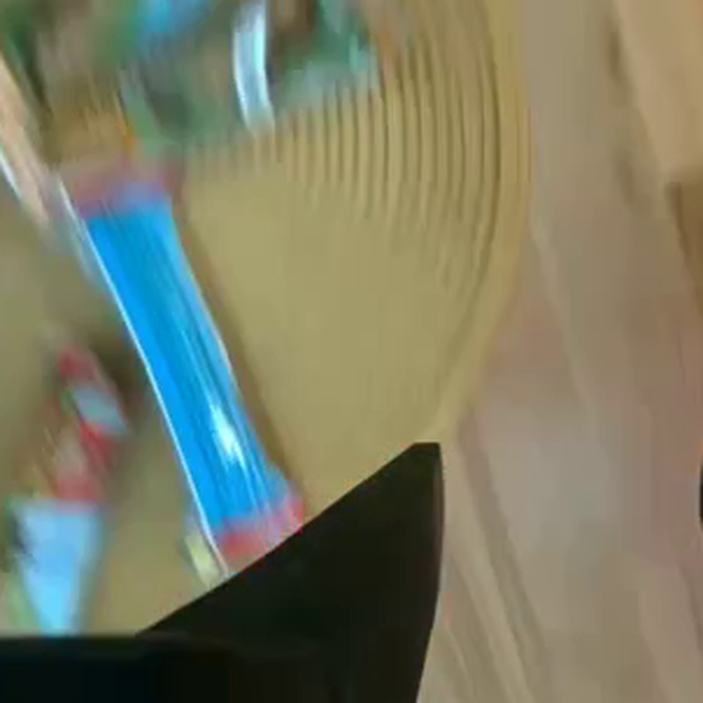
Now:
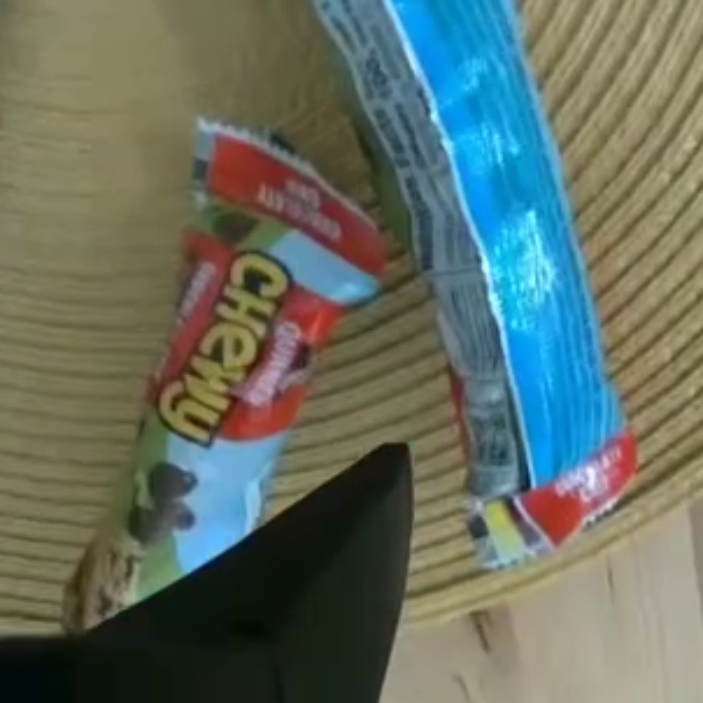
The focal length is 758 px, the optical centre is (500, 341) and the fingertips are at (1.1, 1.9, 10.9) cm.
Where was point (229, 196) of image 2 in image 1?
[64, 378]
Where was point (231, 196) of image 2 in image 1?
[65, 378]
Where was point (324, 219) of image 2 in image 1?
[107, 392]
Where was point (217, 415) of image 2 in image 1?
[51, 484]
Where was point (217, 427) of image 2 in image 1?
[52, 497]
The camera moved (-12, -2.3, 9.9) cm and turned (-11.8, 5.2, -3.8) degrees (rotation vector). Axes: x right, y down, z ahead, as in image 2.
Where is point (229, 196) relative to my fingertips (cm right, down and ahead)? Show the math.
Same point in image 1: (64, 378)
Lens distortion: small
Without the rotation = (64, 378) rotated by (11.8, -5.2, 3.8) degrees = (-37, 184)
Parallax in x = -37 - 229 = -266 px
Pixels from centre = -37 - 500 = -537 px
Depth = (focal length * move right - pixels from centre * move ahead) / parallax = (758 * (-12) - (-537) * 9.9) / (-266) = (-9096 - (-5316.3)) / (-266) = -3779.7 / (-266) = 14.2 cm
Right of the camera = (x - centre x) * depth / focal length = (229 - 500) * 14.2 / 758 = -5.1 cm
Down from the camera = (y - centre y) * depth / focal length = (196 - 341) * 14.2 / 758 = -2.7 cm
From the fingertips = (right, down, depth) - fingertips = (-5.1, -2.7, 14.2) - (1.1, 1.9, 10.9) = (-6.2, -4.6, 3.3) cm
Is that point where the fingertips would close? no
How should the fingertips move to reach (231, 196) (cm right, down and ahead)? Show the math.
Same point in image 1: (65, 378)
Lens distortion: small
Without the rotation = (65, 378) rotated by (11.8, -5.2, 3.8) degrees = (-36, 185)
Parallax in x = -36 - 231 = -267 px
Pixels from centre = -36 - 500 = -536 px
Depth = (focal length * move right - pixels from centre * move ahead) / parallax = (758 * (-12) - (-536) * 9.9) / (-267) = (-9096 - (-5306.4)) / (-267) = -3789.6 / (-267) = 14.2 cm
Right of the camera = (x - centre x) * depth / focal length = (231 - 500) * 14.2 / 758 = -5.0 cm
Down from the camera = (y - centre y) * depth / focal length = (196 - 341) * 14.2 / 758 = -2.7 cm
From the fingertips = (right, down, depth) - fingertips = (-5.0, -2.7, 14.2) - (1.1, 1.9, 10.9) = (-6.1, -4.6, 3.3) cm
Is that point where the fingertips would close? no
